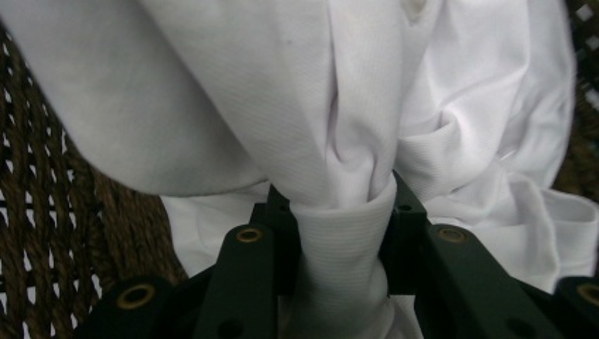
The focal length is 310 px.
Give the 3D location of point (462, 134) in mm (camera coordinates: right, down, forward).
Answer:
(60, -13, 112)

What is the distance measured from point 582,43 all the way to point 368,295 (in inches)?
5.68

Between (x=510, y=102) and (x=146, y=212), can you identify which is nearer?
(x=510, y=102)

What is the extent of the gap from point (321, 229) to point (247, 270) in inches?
0.75

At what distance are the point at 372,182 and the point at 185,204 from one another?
9.9cm

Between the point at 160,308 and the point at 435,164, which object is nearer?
the point at 160,308

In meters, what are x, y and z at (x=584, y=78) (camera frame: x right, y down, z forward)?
(0.135, -0.044, 0.145)

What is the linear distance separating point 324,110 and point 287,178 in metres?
0.02

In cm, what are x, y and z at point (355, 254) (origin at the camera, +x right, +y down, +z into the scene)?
(1.3, 2.0, 7.1)

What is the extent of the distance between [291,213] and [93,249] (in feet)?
0.41

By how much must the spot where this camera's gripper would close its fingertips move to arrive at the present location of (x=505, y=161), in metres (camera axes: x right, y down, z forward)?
(0.075, -0.011, 0.011)

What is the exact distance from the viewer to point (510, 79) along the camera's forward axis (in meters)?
0.11

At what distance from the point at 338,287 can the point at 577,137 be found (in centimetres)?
15.4

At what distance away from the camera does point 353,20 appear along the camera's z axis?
0.06 meters

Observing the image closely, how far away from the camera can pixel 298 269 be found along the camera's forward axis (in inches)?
3.17

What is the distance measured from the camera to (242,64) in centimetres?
5.5

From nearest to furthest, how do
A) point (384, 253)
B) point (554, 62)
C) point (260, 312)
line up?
point (260, 312), point (384, 253), point (554, 62)

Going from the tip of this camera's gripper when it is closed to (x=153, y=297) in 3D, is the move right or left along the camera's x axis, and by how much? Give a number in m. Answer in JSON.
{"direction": "left", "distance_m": 0.037}

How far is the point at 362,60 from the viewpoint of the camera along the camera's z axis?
6.3 cm

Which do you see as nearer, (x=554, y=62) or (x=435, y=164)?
(x=435, y=164)

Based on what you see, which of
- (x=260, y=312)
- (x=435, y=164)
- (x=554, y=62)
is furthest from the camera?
(x=554, y=62)

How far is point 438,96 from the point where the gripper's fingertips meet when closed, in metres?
0.06

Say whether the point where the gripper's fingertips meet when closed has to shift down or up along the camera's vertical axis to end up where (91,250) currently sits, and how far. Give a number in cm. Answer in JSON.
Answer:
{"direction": "down", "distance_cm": 3.3}

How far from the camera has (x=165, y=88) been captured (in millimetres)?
63

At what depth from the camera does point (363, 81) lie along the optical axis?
0.06m

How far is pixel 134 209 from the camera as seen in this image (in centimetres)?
15.4

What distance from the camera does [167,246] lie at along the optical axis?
146mm
